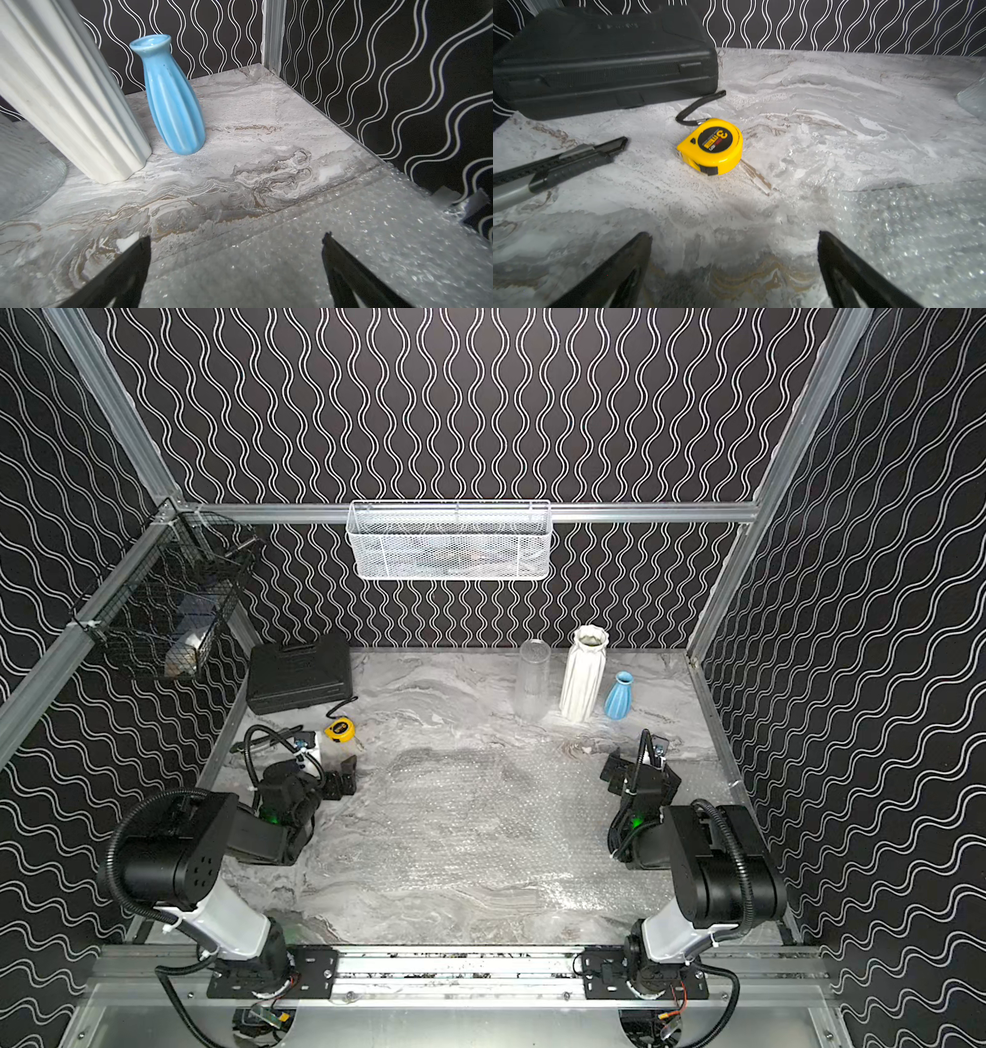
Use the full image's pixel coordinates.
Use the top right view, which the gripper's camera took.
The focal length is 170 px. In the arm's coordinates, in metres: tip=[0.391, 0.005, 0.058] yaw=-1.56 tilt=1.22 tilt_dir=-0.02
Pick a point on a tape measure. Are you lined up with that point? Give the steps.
Tape measure: pixel (710, 146)
Where the gripper would land, going straight down: (732, 264)
Offset right in the picture: about -0.023 m
Offset up in the picture: about 0.086 m
Picture right, in the arm's axes = (cos(yaw), sin(yaw)) = (cos(-1.56), sin(-1.56)) = (0.011, -1.000)
Picture up, in the arm's axes = (-sin(yaw), cos(yaw)) = (1.000, 0.011)
Move = offset right * picture right + offset up * picture up = -0.023 * (0.011, -1.000) + 0.086 * (1.000, 0.011) = (0.086, 0.024) m
Target = tip + move = (0.391, 0.005) + (0.086, 0.024) = (0.477, 0.029) m
Length of the move = sqrt(0.086^2 + 0.024^2) = 0.089 m
Lined up (within 0.02 m)? 0.089 >= 0.02, so no
